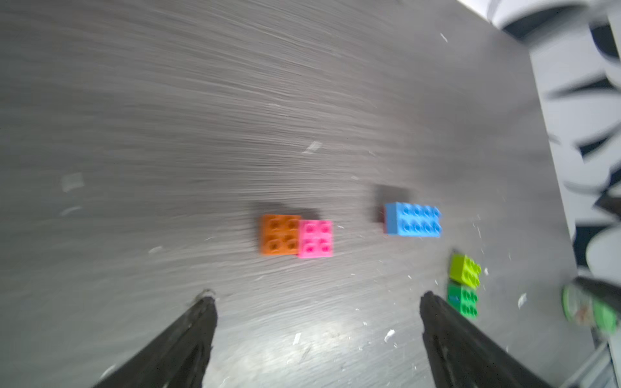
[request] Suppose the orange brick at x=279, y=227 gets carried past the long blue studded brick at x=410, y=220 to its far side. Would it go left or right across the image?
[reply] Right
[request] For an arm entering from the right edge of the camera's view, which of the long blue studded brick at x=410, y=220 or the orange brick at x=279, y=227 is first in line?
[reply] The long blue studded brick
